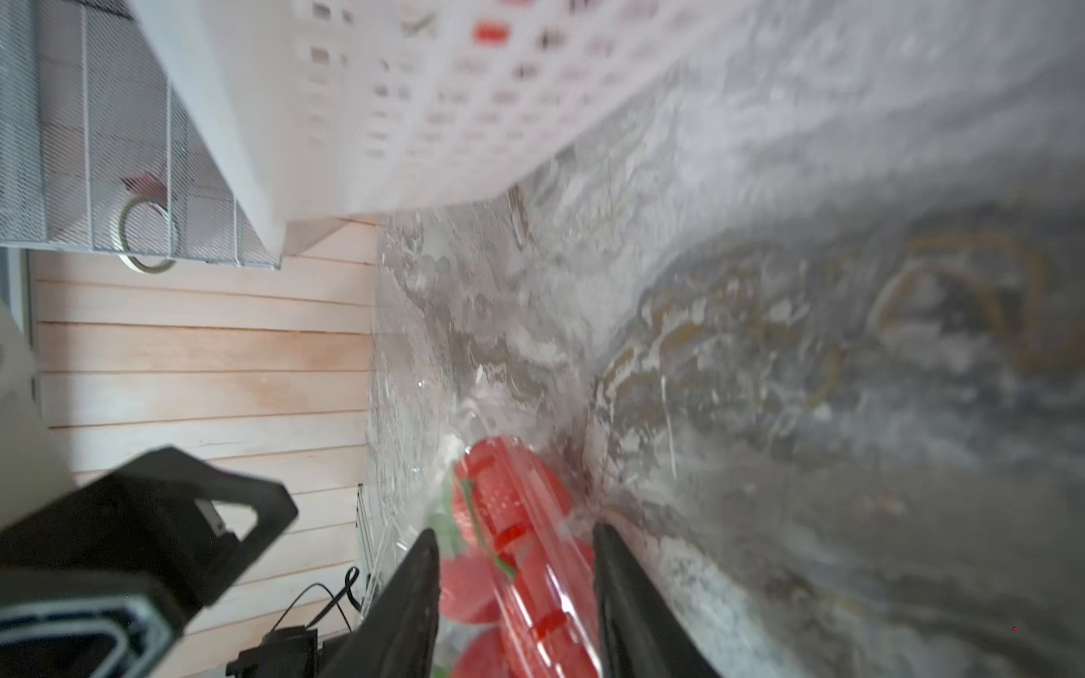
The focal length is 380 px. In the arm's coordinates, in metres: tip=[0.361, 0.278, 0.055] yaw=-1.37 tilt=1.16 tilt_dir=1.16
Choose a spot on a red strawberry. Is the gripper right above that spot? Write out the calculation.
Red strawberry: at (469, 596)
Going straight down, the gripper lands at: (645, 520)
Error right in the image ≈ -0.035 m
Error up in the image ≈ -0.028 m
Image right, in the arm's axes = (cos(yaw), sin(yaw)) = (cos(-1.37), sin(-1.37)) = (0.199, -0.980)
Image up, in the arm's axes = (-sin(yaw), cos(yaw)) = (0.980, 0.199)
Move = error right × image right + error up × image up = -0.035 × (0.199, -0.980) + (-0.028) × (0.980, 0.199) = (-0.034, 0.029) m
New position = tip + move = (0.361, 0.278) + (-0.034, 0.029) = (0.327, 0.307) m
Distance to move = √((-0.034)² + 0.029²) = 0.045 m
Lined up (within 0.02 m)? 0.045 ≥ 0.02, so no
